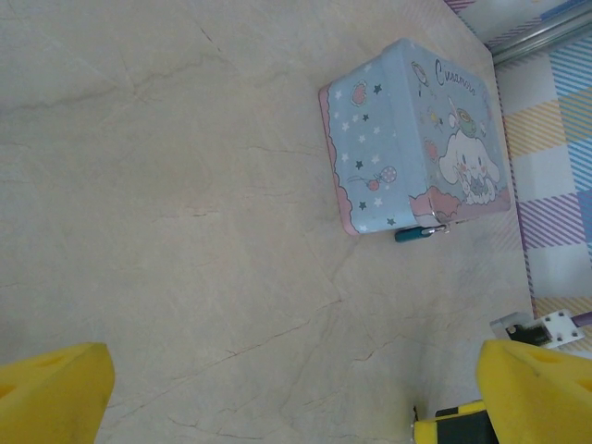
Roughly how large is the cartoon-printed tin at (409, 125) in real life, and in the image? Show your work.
Physical size ≈ 12.5 cm
Endpoints: (394, 43), (429, 227)
Apparent size = sqrt((429 - 394)^2 + (227 - 43)^2) = 187 px
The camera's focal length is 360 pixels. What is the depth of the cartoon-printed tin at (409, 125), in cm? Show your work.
Depth = focal length * physical size / apparent size = 360 * 12.5 / 187 = 24.1 cm
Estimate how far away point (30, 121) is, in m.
0.153
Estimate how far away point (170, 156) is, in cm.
19.5
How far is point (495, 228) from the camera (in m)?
0.525
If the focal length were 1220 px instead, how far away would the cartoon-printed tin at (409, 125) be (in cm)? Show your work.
Depth = focal length * physical size / apparent size = 1220 * 12.5 / 187 = 81.6 cm
